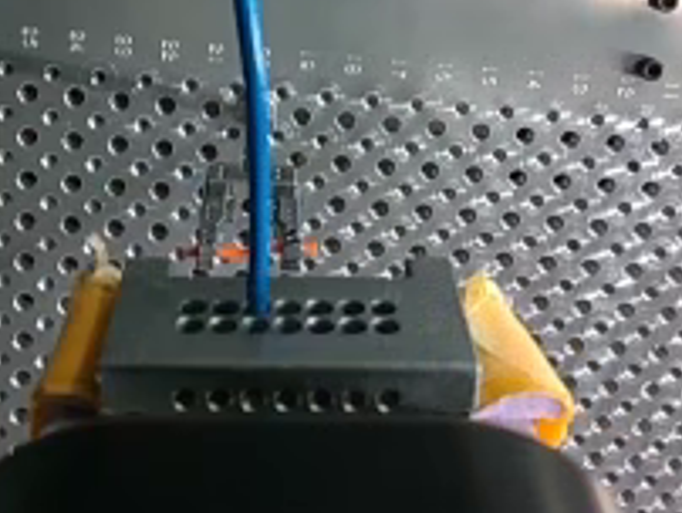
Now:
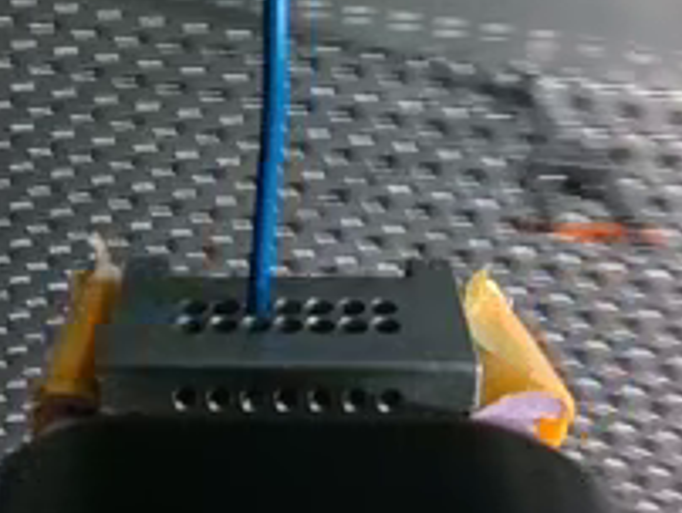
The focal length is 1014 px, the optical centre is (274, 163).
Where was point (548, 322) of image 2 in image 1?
hidden
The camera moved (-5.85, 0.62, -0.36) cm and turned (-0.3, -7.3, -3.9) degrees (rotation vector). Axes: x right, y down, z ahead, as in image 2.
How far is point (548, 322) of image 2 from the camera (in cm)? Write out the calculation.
Same point in image 1: hidden, so can't triangulate
Estimated depth ≈ 47.5 cm
